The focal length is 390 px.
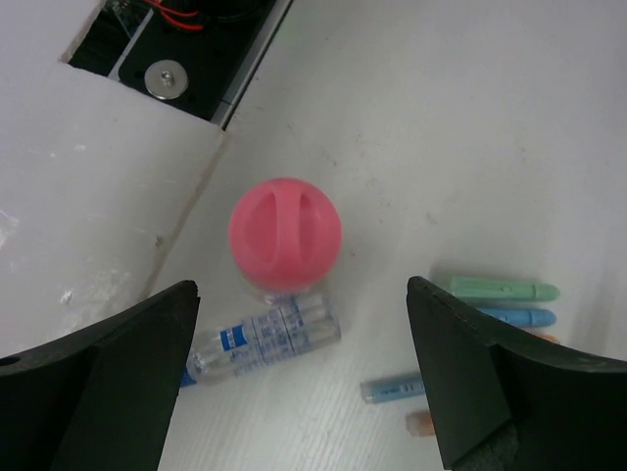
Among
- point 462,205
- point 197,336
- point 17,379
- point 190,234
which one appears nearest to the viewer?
point 17,379

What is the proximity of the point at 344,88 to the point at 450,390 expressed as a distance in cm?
24.2

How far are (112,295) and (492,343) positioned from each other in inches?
9.07

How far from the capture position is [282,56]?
0.290 metres

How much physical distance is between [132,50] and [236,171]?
0.115m

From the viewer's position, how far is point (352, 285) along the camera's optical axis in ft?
0.861

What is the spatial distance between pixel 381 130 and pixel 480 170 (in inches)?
3.16

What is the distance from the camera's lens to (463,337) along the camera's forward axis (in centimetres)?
9.4

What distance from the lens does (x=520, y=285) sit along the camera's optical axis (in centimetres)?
25.7

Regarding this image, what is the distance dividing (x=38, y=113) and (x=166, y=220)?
0.116 meters

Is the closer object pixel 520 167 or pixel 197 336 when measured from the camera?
pixel 197 336

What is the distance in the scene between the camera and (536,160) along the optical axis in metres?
0.296

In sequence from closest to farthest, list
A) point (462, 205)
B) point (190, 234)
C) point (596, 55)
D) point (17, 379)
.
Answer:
point (17, 379)
point (190, 234)
point (462, 205)
point (596, 55)

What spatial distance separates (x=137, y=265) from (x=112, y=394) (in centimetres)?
17.5

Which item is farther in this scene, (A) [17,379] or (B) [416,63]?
(B) [416,63]

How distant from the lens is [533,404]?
64mm

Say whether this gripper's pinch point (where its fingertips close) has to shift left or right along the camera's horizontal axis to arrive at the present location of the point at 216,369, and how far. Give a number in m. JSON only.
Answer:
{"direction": "left", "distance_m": 0.052}

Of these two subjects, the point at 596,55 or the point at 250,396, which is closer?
the point at 250,396

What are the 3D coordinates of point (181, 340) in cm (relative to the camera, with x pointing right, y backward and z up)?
(-4.6, -13.2, -3.5)

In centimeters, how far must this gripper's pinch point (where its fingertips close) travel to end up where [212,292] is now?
12.0

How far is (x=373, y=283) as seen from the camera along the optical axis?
264 mm

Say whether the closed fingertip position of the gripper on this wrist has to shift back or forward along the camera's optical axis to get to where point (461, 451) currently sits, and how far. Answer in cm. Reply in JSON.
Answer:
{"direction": "back", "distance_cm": 5.3}

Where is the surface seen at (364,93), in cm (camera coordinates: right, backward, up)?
(3.7, -29.2, 10.9)

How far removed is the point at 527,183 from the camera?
292mm

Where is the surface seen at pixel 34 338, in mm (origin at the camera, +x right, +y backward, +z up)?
(-170, -232, -61)

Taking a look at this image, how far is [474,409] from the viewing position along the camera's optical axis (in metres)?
0.088

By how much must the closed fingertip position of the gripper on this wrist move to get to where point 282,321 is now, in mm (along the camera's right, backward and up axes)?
(-14, -81, -30)
